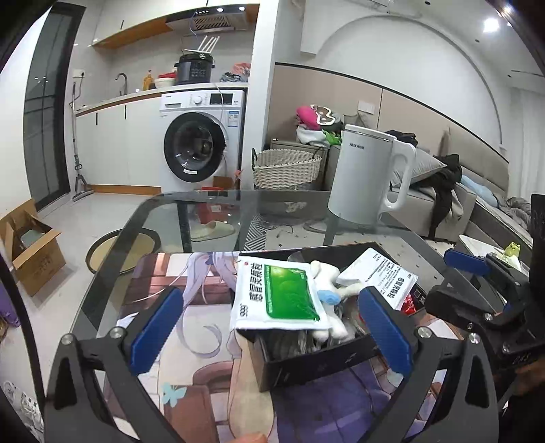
Straight-line distance, the washing machine near column 201, row 150 to the printed mat near column 191, row 341: 1404 millimetres.
Judging by eye, the white plush toy near column 327, row 276 is 188 millimetres from the camera.
Between the washing machine near column 201, row 150 and the white kettle near column 368, row 177, the lens is nearest to the white kettle.
The wicker basket near column 286, row 169 lies at a distance from the white plush toy near column 327, row 276 of about 1005 millimetres.
Looking through the camera, the point at column 265, row 146 is about 1625 millimetres away.
The black box near column 307, row 368 has a depth from the camera of 133 millimetres.
